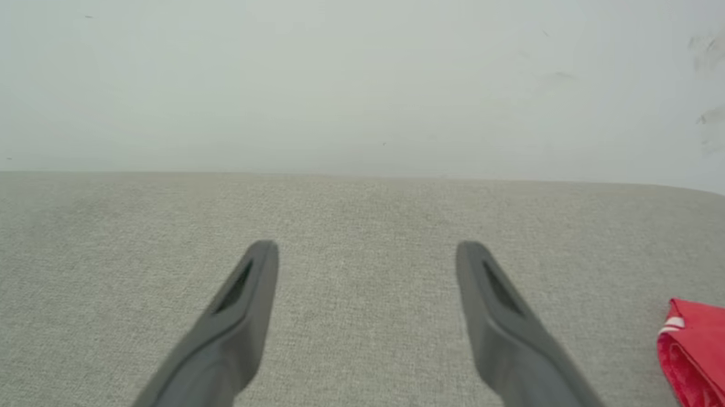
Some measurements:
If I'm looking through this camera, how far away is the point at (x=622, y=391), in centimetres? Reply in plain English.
In this image, the depth of the point at (x=622, y=391) is roughly 25.7 cm.
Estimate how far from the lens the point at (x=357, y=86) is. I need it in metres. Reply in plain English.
In this image, the depth of the point at (x=357, y=86) is roughly 0.639 m.
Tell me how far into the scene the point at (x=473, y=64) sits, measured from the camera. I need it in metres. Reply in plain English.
The point at (x=473, y=64) sits 0.601 m from the camera.
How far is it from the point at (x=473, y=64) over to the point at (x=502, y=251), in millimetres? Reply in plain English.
The point at (x=502, y=251) lies at a distance from the point at (x=473, y=64) of about 324 mm.
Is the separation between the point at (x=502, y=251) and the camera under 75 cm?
Yes
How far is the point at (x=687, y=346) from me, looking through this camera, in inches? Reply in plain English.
In camera coordinates, the point at (x=687, y=346) has a depth of 10.0 in.
